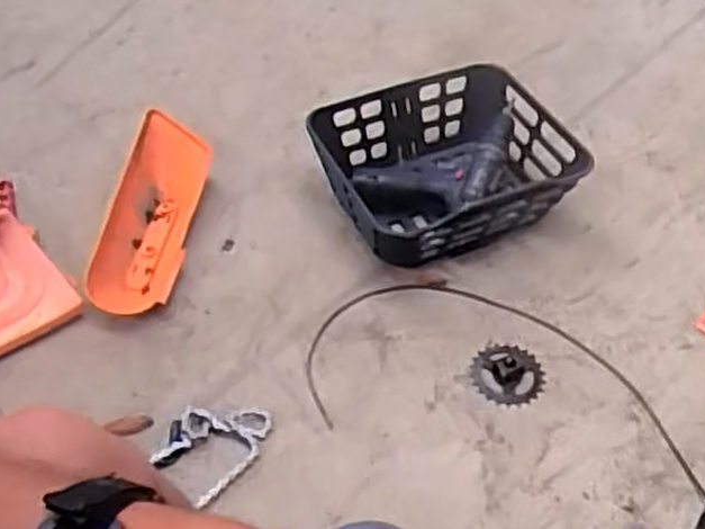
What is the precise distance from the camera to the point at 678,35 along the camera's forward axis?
1524 mm

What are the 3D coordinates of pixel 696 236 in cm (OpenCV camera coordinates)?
(48.1, -3.9, 120.5)

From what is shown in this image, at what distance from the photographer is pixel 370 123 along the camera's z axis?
1219 mm

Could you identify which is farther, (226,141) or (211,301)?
(226,141)

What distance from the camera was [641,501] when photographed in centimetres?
92.6

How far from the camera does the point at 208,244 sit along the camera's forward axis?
1.159 meters

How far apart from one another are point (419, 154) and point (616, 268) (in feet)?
1.076

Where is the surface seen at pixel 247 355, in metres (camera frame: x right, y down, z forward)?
(-0.129, 0.111, 1.050)

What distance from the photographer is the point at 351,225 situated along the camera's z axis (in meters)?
1.192

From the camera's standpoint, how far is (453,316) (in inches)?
42.84

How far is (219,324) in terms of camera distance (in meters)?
1.079

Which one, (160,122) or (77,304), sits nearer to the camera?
(77,304)

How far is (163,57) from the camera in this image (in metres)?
1.405

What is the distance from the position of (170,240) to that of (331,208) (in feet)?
0.742

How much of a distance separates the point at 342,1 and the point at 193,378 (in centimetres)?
84.7

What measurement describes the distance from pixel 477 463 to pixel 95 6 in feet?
3.570

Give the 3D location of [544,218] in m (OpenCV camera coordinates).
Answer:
(0.267, -0.063, 1.192)

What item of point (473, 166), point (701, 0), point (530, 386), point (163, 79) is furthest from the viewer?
point (701, 0)

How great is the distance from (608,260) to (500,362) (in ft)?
0.795

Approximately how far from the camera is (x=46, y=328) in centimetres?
103.8

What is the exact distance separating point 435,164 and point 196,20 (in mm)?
552

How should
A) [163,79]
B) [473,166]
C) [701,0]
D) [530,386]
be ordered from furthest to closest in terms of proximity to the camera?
[701,0]
[163,79]
[473,166]
[530,386]

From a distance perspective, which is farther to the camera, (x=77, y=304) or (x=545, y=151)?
(x=545, y=151)
